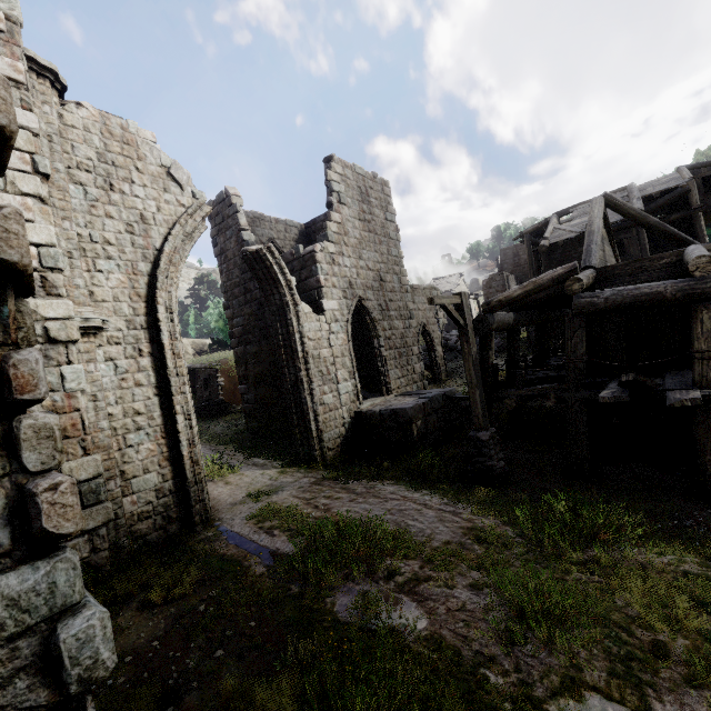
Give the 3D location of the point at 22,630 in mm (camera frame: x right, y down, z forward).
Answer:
(-1848, 1527, 1975)

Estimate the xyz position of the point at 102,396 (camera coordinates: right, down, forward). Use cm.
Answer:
(-484, 78, 681)

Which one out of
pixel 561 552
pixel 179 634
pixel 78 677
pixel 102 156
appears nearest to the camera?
pixel 78 677

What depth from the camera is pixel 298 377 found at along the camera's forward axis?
10.8 metres

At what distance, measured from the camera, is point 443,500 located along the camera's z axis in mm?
7887

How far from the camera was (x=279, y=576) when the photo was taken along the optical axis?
5.91 metres

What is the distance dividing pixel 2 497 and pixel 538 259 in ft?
110

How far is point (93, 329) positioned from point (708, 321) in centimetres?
1193

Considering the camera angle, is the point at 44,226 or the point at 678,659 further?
the point at 44,226

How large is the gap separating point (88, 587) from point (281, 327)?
7175mm

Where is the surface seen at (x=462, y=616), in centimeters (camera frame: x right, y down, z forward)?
(143, 347, 474)

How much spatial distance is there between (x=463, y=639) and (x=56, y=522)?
4.60 meters

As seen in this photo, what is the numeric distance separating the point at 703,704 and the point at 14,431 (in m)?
6.34

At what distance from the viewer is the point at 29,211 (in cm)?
612

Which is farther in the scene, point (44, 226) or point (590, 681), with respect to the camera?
point (44, 226)

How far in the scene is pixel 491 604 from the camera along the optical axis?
4891 mm

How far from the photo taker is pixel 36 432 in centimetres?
232

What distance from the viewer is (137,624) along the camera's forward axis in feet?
17.4

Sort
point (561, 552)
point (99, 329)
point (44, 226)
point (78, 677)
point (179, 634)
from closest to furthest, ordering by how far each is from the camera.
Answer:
point (78, 677)
point (179, 634)
point (561, 552)
point (44, 226)
point (99, 329)

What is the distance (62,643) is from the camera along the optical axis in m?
1.97

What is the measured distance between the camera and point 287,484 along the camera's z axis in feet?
31.5

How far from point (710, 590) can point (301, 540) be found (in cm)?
594

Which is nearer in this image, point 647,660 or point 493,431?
point 647,660
